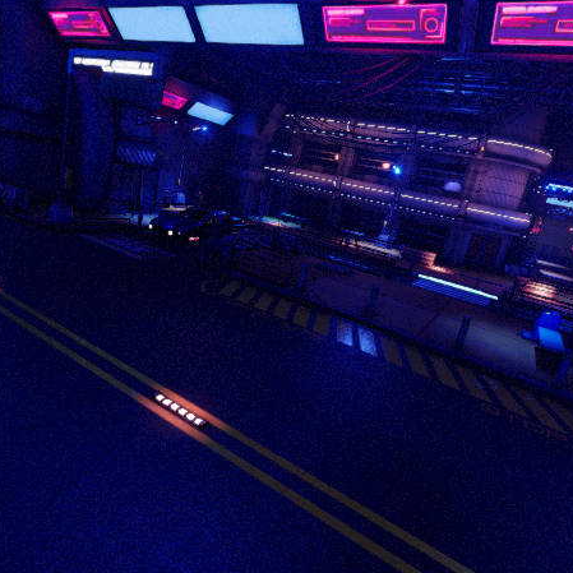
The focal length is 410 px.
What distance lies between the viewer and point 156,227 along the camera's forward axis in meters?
19.2

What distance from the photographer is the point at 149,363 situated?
27.8 feet

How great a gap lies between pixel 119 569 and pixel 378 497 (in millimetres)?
3595

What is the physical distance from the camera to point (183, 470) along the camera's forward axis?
5.89 m

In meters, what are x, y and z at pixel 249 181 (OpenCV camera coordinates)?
(-3.16, -8.94, 34.17)

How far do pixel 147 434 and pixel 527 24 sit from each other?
12.8 meters

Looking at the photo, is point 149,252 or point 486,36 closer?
point 486,36

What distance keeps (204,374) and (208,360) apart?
64cm

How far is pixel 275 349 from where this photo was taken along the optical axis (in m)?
10.4

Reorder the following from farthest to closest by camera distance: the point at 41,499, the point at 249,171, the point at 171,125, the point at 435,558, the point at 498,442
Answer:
the point at 249,171, the point at 171,125, the point at 498,442, the point at 435,558, the point at 41,499

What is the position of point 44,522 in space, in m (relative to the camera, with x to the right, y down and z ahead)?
(-2.74, 2.65, 4.70)

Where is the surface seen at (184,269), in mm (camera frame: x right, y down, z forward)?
(-3913, -666, 15548)

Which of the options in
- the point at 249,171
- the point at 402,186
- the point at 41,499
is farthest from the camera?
the point at 249,171

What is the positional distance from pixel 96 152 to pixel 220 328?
606 inches

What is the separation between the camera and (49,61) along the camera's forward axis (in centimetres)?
2025

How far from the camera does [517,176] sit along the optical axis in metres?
28.8

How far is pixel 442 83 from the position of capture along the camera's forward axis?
22289mm

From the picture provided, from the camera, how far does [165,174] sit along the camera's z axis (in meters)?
25.4

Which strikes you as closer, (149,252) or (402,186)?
(149,252)

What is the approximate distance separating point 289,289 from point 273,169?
23.5m

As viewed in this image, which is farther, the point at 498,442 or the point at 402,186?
the point at 402,186

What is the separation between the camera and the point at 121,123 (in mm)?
22672

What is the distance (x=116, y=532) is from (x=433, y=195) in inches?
1173
